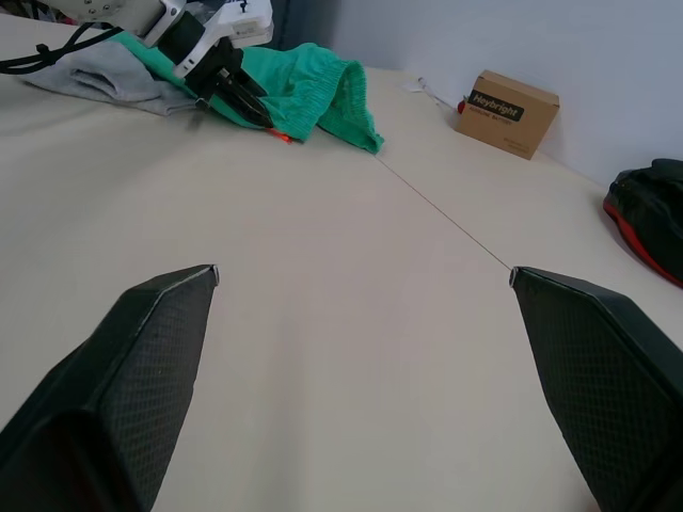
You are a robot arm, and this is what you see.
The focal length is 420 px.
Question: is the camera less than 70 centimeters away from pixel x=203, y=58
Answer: yes

